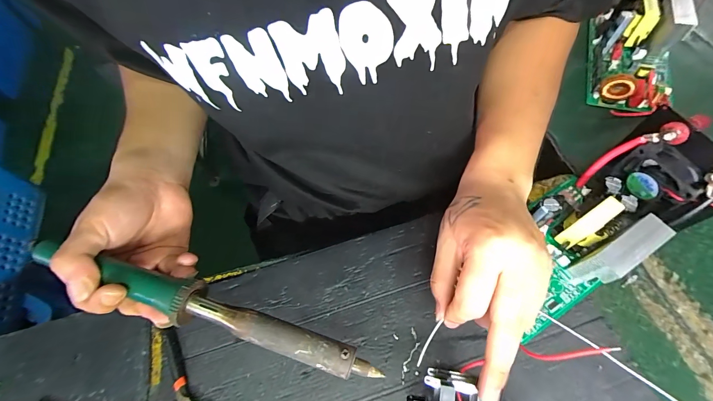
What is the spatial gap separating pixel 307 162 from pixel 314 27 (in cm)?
13.5

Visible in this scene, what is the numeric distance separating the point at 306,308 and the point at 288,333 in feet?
0.364

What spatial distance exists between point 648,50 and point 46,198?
3.306 feet

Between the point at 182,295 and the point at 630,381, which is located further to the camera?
the point at 630,381

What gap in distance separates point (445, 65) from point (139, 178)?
0.261 metres

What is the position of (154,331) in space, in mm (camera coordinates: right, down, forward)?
(-205, 133, 320)

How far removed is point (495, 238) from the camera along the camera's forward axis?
0.702 feet

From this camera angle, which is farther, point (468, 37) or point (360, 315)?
point (360, 315)

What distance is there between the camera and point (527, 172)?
10.91 inches

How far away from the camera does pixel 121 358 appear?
0.311 meters

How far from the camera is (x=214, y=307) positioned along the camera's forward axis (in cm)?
21.9

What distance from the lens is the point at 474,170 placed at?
277mm

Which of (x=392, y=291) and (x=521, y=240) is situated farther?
(x=392, y=291)

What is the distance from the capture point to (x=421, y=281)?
1.041ft

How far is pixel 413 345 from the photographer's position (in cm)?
29.2

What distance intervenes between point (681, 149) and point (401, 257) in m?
0.270

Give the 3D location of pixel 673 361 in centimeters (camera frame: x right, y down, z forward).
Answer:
(27.2, 13.8, 27.0)

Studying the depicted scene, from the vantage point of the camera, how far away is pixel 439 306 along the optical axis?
24.8 centimetres

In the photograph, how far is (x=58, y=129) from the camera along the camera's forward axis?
143.8 centimetres

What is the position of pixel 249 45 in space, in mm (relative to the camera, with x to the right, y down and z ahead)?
(-71, -102, 208)
